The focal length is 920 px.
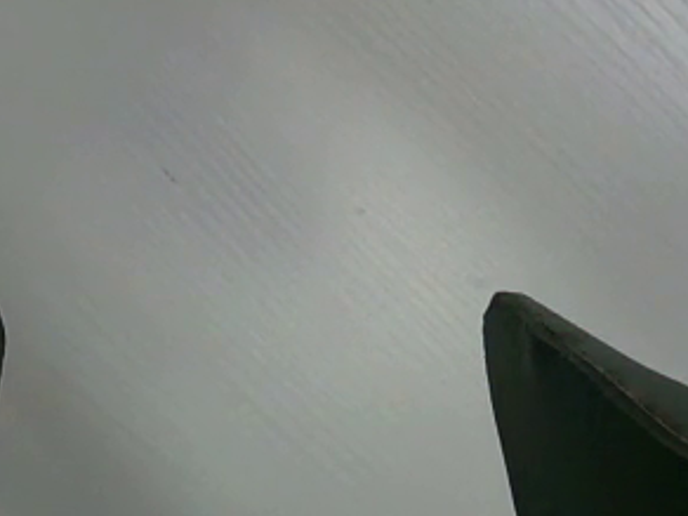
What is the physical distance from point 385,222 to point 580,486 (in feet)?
0.712

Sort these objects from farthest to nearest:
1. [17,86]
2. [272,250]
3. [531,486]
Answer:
[272,250] → [17,86] → [531,486]

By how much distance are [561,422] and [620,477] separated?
0.055 ft

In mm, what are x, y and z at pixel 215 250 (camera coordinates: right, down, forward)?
(-45, -3, 318)

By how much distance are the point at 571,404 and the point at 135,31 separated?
22.7 centimetres

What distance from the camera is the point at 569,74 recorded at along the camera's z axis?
1.060 ft

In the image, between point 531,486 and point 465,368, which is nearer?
point 531,486

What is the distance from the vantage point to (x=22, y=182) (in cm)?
30.3

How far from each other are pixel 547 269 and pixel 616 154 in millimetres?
47

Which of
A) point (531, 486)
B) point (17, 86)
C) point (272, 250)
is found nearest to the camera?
point (531, 486)

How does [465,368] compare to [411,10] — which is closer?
[411,10]

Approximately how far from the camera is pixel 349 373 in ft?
1.099

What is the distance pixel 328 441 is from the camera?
0.339 meters

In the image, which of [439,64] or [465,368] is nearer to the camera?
[439,64]

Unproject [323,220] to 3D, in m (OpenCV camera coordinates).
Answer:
(-0.008, -0.013, 0.321)

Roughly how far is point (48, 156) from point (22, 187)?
14mm

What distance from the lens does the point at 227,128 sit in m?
0.310

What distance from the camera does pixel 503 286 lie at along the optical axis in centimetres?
33.6

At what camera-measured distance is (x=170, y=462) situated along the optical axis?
0.332 meters

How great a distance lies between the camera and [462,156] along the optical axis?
1.062 feet

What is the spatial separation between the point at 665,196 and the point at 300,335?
13.8 cm

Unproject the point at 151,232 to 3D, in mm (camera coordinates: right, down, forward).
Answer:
(-67, -9, 313)

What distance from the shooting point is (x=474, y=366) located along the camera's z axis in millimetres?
341
